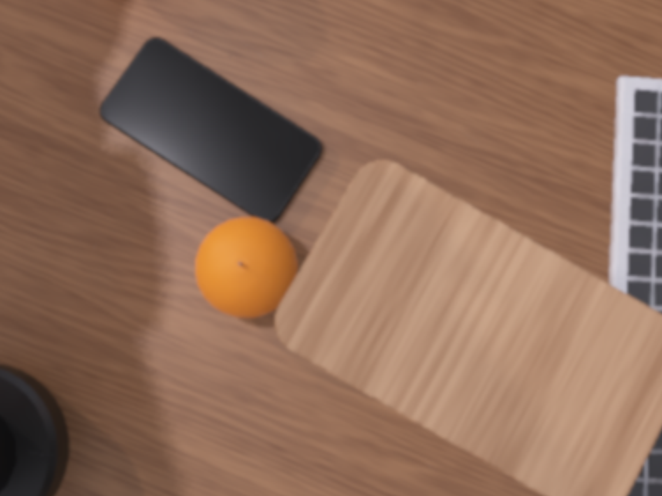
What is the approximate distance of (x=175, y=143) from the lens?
2.351 feet

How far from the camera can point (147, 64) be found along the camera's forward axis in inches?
28.41

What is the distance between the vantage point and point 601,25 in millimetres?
722

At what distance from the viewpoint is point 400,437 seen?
2.310 feet

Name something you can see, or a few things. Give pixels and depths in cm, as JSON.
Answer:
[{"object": "phone", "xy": [212, 129], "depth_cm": 71.6}]

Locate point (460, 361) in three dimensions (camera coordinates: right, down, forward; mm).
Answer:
(59, 52, 471)

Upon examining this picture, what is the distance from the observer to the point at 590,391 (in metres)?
0.468

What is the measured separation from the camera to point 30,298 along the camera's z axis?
71.9 cm

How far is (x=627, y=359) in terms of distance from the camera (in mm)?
469

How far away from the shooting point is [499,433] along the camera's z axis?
18.42 inches
